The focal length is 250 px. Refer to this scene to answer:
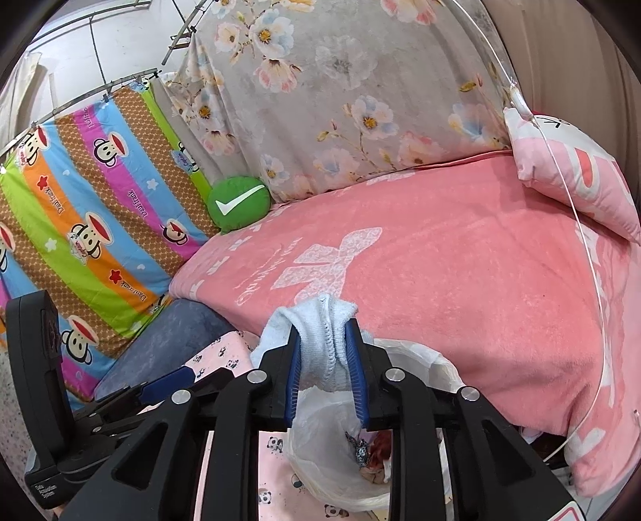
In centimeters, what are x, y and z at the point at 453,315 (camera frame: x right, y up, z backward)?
(18.6, -6.4, -31.4)

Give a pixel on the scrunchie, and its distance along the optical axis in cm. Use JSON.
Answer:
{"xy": [379, 445], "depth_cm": 37.8}

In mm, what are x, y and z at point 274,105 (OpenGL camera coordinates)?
(-194, 671, -840)

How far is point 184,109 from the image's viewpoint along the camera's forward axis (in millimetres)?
943

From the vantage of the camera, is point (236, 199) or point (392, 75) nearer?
point (392, 75)

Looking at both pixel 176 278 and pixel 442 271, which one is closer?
pixel 442 271

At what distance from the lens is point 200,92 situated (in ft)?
2.833

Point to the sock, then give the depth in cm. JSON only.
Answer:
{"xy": [317, 341], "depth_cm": 11.8}

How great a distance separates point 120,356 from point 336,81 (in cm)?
145.4

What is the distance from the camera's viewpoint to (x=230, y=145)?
43.22 inches

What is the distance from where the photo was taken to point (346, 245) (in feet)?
1.980

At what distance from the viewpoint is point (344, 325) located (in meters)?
0.123

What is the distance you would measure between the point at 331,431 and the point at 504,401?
29.3 cm

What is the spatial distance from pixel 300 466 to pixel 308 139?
1025mm

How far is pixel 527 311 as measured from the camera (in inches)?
9.70

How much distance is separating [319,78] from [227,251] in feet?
2.593

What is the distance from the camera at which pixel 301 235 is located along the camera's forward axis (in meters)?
0.791

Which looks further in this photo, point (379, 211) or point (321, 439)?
point (379, 211)

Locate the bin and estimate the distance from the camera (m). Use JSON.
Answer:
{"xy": [417, 357], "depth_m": 0.307}

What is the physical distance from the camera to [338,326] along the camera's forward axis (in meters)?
0.123
